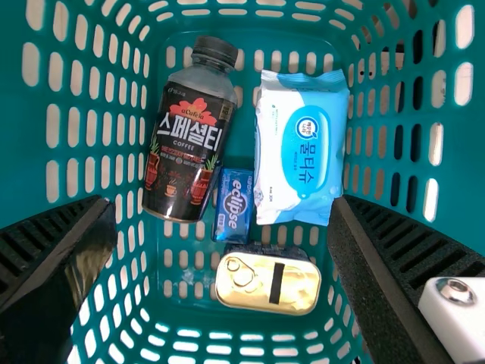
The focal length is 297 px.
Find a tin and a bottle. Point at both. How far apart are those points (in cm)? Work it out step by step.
Tin: pixel (258, 284), depth: about 28.5 cm
Bottle: pixel (184, 154), depth: about 25.1 cm
Difference in the image plane: about 13.8 cm
Depth difference = 28.5 - 25.1 = 3.4 cm
Total distance = sqrt(difference in the image plane^2 + depth difference^2) = sqrt(13.8^2 + 3.4^2) = 14.2 cm
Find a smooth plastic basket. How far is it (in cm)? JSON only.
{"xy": [15, 174], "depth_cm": 15.1}
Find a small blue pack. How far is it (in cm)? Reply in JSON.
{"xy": [233, 209], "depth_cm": 30.1}
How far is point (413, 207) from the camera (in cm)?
19.4
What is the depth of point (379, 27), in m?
0.23
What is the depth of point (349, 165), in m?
0.28
